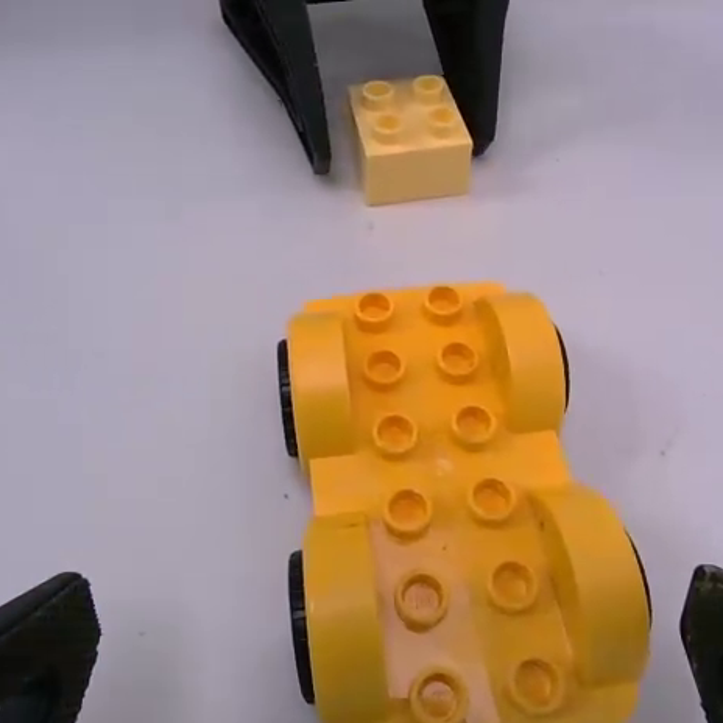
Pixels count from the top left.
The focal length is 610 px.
Query: Work out how the tool tip must move in its own frame to touch the yellow lego block near x=415, y=141.
Result: right: 0.8 cm, up: 5.8 cm, forward: 12.1 cm
